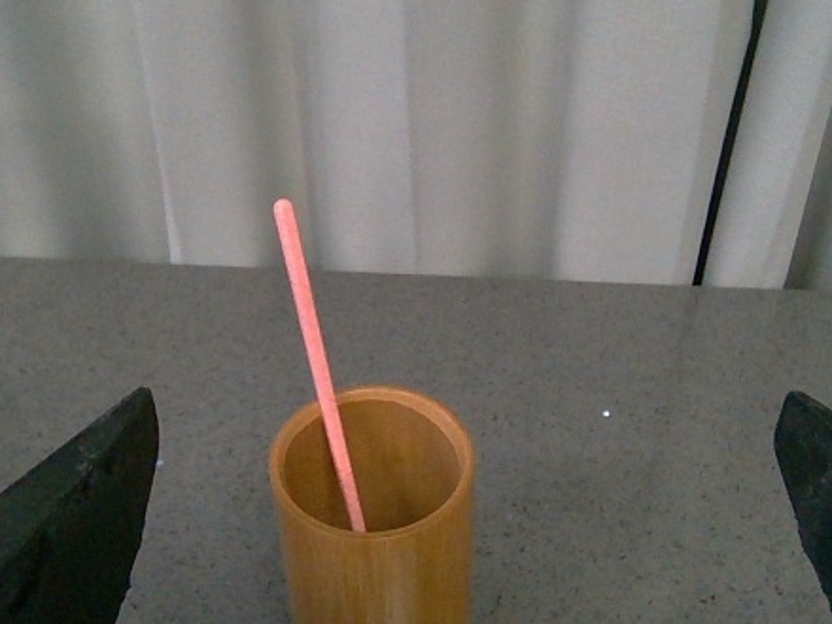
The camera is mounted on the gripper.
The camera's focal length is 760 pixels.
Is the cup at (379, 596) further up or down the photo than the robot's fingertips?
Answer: down
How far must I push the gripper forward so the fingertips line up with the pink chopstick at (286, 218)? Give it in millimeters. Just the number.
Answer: 193
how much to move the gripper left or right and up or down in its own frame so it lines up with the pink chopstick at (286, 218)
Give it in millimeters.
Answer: 51 left; 75 down
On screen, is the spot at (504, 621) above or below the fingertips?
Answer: below
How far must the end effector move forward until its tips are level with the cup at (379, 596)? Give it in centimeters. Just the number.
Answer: 9.4
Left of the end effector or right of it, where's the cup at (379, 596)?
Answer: left
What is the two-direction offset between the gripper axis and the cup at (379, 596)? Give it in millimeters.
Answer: 13 left; 176 down
